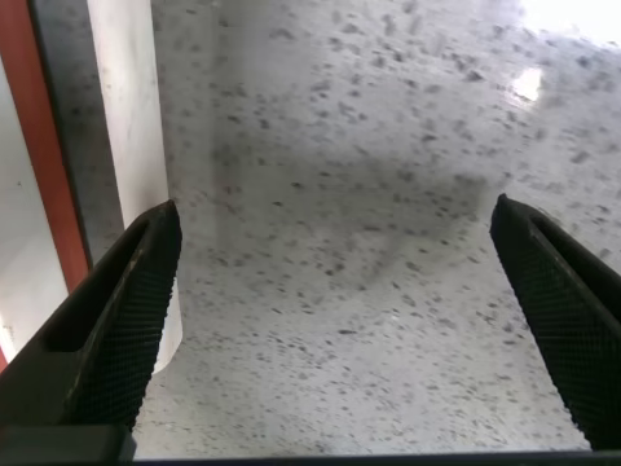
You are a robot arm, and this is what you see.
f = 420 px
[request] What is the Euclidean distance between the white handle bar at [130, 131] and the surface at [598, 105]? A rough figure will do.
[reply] 0.14 m
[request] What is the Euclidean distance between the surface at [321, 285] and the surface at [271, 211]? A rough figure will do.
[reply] 0.04 m
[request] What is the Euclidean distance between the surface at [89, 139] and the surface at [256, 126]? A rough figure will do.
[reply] 0.07 m
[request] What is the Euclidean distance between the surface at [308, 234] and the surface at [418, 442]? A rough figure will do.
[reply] 0.13 m
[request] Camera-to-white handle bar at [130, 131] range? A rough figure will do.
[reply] 0.12 m
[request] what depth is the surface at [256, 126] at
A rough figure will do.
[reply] 0.14 m
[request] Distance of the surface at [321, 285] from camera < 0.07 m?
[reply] no
